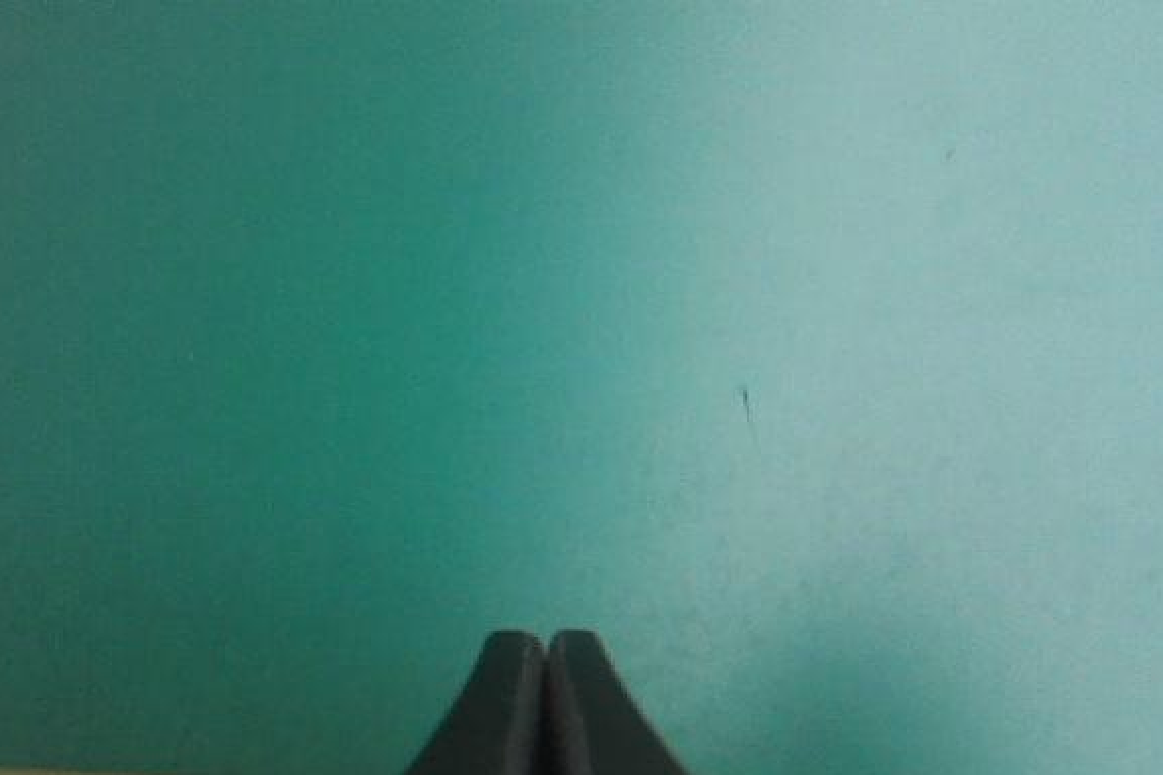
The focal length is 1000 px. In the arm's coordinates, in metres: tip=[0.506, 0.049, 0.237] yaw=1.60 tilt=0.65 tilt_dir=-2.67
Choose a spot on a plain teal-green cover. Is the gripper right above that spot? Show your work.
Plain teal-green cover: at (327, 335)
Where the gripper would land: (715, 685)
Error right in the image ≈ -0.126 m
Error up in the image ≈ 0.110 m
Image right, in the arm's axes = (cos(yaw), sin(yaw)) = (cos(1.60), sin(1.60)) = (-0.029, 1.000)
Image up, in the arm's axes = (-sin(yaw), cos(yaw)) = (-1.000, -0.029)
Move = error right * image right + error up * image up = -0.126 * (-0.029, 1.000) + 0.110 * (-1.000, -0.029) = (-0.106, -0.129) m
New position = tip + move = (0.506, 0.049) + (-0.106, -0.129) = (0.400, -0.080) m
Distance to move = sqrt((-0.106)^2 + (-0.129)^2) = 0.167 m
Lined up (within 0.02 m)? 0.167 >= 0.02, so no
